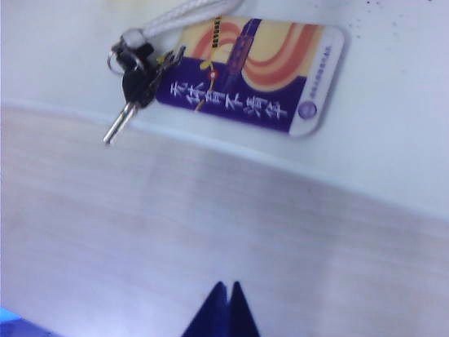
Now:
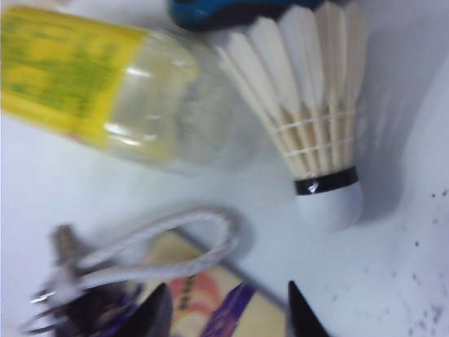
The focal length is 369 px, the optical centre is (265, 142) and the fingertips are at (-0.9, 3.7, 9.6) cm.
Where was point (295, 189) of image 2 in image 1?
out of view
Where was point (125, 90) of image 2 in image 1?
out of view
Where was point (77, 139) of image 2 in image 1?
out of view
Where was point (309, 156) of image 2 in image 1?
out of view
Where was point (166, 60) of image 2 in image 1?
out of view
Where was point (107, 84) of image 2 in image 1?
out of view
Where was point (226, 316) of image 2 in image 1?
[246, 37]
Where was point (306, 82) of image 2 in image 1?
out of view
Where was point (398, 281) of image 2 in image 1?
out of view
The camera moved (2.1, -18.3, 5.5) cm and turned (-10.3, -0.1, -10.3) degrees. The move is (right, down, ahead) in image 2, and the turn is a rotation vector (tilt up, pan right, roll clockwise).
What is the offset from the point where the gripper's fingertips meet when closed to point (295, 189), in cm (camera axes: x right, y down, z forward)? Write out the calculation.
Match in image 1: out of view, so can't triangulate
Depth by eye ≈ 15.4 cm
Right of the camera = (x - centre x) · depth / focal length = (295 - 265) · 15.4 / 369 = 1.3 cm
Down from the camera = (y - centre y) · depth / focal length = (189 - 142) · 15.4 / 369 = 2.0 cm
From the fingertips = (right, down, depth) - fingertips = (1.3, 2.0, 15.4) - (-0.9, 3.7, 9.6) = (2.2, -1.7, 5.8) cm
Between the fingers? no
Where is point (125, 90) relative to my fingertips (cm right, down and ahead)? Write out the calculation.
Match in image 1: out of view, so can't triangulate
Depth by eye ≈ 14.3 cm
Right of the camera = (x - centre x) · depth / focal length = (125 - 265) · 14.3 / 369 = -5.4 cm
Down from the camera = (y - centre y) · depth / focal length = (90 - 142) · 14.3 / 369 = -2.0 cm
From the fingertips = (right, down, depth) - fingertips = (-5.4, -2.0, 14.3) - (-0.9, 3.7, 9.6) = (-4.5, -5.7, 4.7) cm
Between the fingers? no
